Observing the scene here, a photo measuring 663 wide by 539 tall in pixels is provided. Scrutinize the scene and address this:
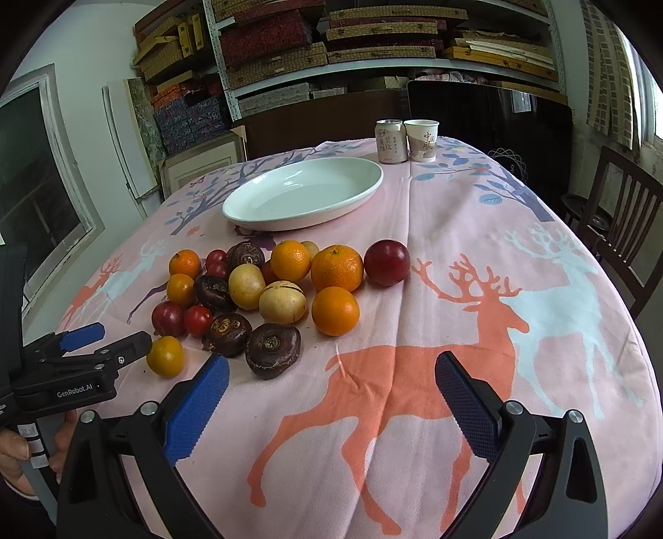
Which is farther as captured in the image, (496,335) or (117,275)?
(117,275)

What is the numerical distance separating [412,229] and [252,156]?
1253 millimetres

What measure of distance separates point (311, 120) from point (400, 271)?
3.972ft

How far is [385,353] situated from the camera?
0.18 m

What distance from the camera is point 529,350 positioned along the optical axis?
0.481ft

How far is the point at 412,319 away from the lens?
194 millimetres

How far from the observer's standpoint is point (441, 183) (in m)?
0.37

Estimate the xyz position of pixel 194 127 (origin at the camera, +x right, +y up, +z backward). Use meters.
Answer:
(-0.865, 0.965, -1.203)

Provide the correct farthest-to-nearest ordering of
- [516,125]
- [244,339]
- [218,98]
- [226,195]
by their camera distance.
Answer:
1. [516,125]
2. [218,98]
3. [226,195]
4. [244,339]

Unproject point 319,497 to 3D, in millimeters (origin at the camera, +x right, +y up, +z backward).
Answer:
(-8, -121, -106)

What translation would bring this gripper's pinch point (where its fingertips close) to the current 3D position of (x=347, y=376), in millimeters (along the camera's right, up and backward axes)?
(9, -28, -38)

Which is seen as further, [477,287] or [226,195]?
[226,195]

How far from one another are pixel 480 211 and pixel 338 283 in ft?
0.72

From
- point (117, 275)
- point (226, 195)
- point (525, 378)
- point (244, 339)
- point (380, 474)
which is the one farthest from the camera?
point (226, 195)

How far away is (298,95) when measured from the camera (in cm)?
106.0

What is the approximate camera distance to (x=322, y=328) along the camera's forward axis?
188mm

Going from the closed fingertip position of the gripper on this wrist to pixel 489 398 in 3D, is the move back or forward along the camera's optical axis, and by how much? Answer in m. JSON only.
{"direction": "back", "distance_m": 0.060}

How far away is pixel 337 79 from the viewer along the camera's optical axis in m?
1.06

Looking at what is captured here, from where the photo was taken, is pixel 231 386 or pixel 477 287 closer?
pixel 231 386

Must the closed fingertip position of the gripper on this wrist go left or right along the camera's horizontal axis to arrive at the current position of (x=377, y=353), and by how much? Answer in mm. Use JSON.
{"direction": "right", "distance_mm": 31}

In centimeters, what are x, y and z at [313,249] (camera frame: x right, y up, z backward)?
(-2.0, 3.4, -26.1)

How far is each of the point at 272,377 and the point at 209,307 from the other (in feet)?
0.33

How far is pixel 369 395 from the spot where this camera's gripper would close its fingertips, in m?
0.05

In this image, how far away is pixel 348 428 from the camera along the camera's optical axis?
0.14 metres

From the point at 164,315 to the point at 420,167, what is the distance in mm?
471

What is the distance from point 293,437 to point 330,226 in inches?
9.84

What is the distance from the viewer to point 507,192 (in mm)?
303
